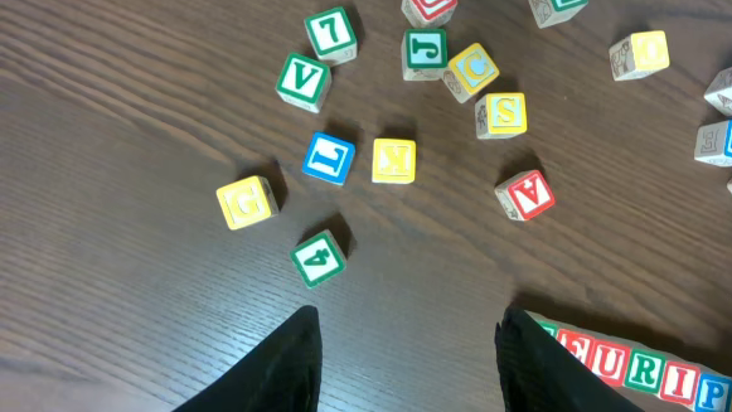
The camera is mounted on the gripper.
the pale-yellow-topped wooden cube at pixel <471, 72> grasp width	37 millimeters.
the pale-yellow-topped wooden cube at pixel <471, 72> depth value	303 millimeters.
